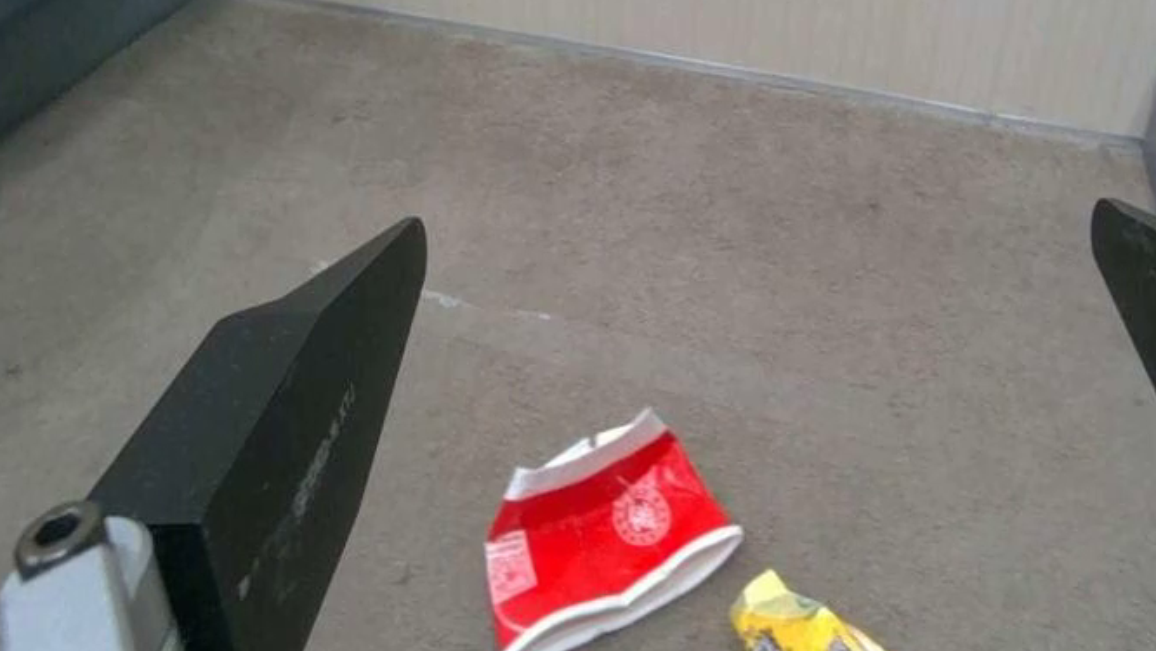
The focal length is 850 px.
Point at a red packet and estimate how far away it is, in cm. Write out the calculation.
Location: (606, 535)
Edges: (487, 587), (705, 486)
Size in the image = √((705 - 487)² + (587 - 486)²) = 240 px
Actual size ≈ 15.6 cm
Distance = focal length · actual size / size in the image = 850 · 15.6 / 240 = 55.2 cm
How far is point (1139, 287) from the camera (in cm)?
11.9
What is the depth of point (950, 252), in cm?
85.2
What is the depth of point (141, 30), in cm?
105.5
